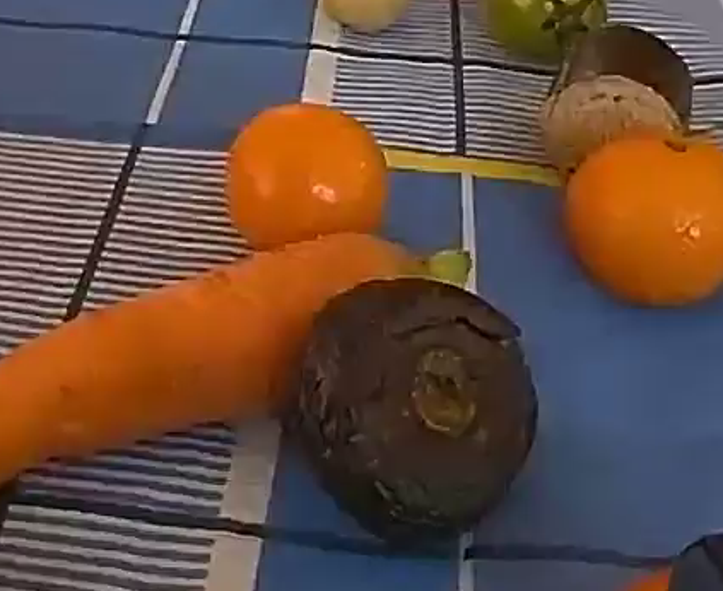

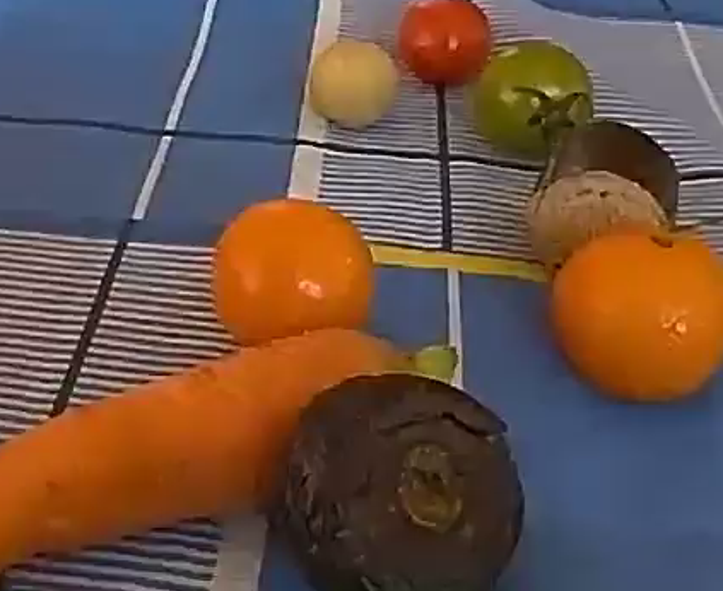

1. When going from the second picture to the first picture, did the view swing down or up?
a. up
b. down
b. down
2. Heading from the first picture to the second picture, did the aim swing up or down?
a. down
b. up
b. up
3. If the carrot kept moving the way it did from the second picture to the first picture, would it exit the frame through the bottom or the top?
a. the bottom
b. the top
b. the top
